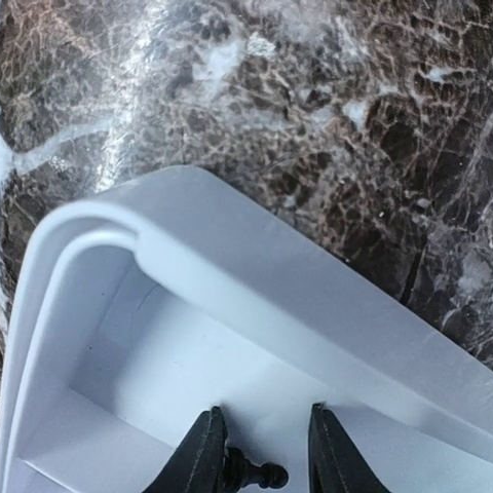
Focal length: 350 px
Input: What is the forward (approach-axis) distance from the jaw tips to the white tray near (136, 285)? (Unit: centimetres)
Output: I'd say 0.8 cm.
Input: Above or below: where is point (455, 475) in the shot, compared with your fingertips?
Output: Point (455, 475) appears below the fingertips in the shot.
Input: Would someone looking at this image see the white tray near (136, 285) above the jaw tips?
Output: Yes.
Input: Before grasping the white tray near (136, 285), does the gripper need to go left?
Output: Yes
